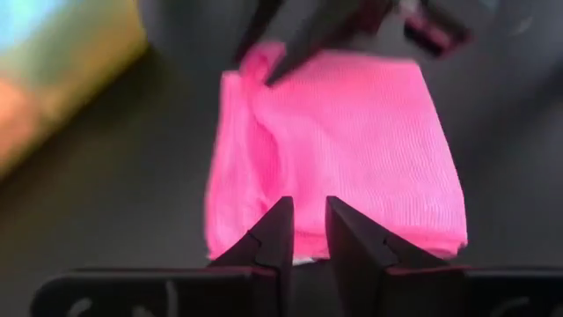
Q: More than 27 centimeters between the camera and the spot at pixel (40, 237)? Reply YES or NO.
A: NO
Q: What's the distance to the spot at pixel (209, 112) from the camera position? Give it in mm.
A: 214 millimeters
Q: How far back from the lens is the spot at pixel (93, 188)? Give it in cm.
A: 19 centimeters
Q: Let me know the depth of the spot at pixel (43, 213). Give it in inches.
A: 7 inches
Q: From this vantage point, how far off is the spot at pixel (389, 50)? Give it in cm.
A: 24 centimeters
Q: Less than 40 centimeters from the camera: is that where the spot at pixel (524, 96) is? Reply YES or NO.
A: YES
